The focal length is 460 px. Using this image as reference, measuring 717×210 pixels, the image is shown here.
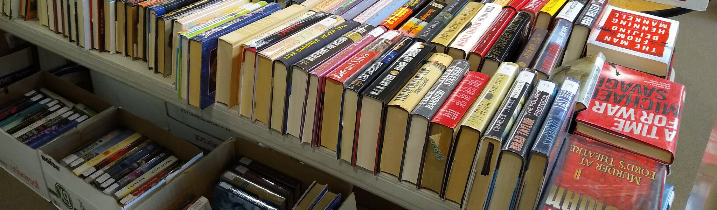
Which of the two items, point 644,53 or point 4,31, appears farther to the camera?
point 4,31

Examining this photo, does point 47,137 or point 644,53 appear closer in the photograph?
point 644,53

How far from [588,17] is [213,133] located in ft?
4.41

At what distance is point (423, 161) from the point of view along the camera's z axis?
0.90m

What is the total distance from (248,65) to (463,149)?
1.61 ft

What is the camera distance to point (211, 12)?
3.92ft

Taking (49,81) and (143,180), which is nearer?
(143,180)

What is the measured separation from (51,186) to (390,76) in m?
1.27

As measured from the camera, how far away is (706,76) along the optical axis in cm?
311

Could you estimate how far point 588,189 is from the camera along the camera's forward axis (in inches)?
31.6

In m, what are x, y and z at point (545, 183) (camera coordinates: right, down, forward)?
(0.33, 0.14, 0.82)

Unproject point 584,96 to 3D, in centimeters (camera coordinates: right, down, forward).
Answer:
(47, -2, 95)

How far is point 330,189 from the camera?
54.0 inches

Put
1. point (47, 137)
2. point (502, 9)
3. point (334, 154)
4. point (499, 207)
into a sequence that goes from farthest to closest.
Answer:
1. point (47, 137)
2. point (502, 9)
3. point (334, 154)
4. point (499, 207)

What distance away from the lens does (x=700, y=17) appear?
4.20m

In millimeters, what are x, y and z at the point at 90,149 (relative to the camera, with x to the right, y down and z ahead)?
(-898, 151, 1553)

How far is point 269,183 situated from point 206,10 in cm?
54

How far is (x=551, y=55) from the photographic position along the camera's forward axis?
1.06 m

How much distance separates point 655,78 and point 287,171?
39.8 inches

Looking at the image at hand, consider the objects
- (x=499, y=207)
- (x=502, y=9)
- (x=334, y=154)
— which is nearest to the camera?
(x=499, y=207)

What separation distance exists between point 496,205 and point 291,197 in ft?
2.28

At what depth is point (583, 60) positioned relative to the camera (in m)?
1.08

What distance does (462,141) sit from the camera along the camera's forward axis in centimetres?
83
